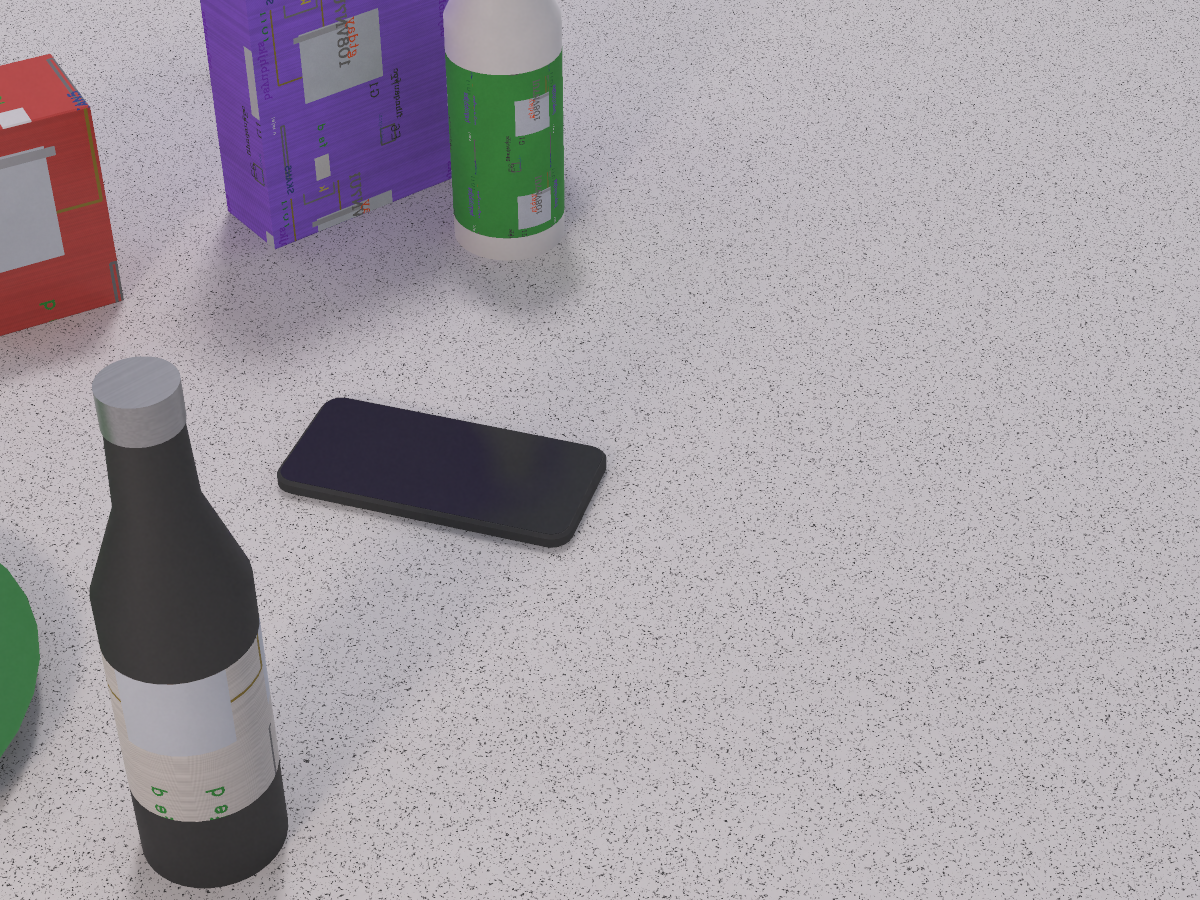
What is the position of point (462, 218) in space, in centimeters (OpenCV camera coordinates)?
(-7.8, -13.2, 118.8)

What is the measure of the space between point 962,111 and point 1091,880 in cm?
61.9

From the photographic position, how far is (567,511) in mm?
1006

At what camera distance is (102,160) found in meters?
1.28

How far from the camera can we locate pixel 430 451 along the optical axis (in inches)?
41.03

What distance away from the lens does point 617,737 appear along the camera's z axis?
2.957ft

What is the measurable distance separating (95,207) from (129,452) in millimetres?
435

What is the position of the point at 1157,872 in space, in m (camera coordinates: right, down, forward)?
(0.225, 0.170, 0.843)

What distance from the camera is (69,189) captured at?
3.622 feet

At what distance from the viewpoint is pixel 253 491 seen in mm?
1031

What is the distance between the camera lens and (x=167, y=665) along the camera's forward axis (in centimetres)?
75.9

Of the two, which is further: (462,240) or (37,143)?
(462,240)

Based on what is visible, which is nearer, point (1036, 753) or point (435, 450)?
point (1036, 753)

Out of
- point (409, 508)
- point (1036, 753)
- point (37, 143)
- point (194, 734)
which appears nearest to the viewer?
point (194, 734)

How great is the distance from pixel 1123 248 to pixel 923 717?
1.324ft

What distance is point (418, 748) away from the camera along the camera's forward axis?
89.7 centimetres

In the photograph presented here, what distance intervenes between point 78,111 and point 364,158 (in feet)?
0.60

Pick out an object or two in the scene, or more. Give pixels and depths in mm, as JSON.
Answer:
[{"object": "phone", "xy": [444, 471], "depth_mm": 1030}]
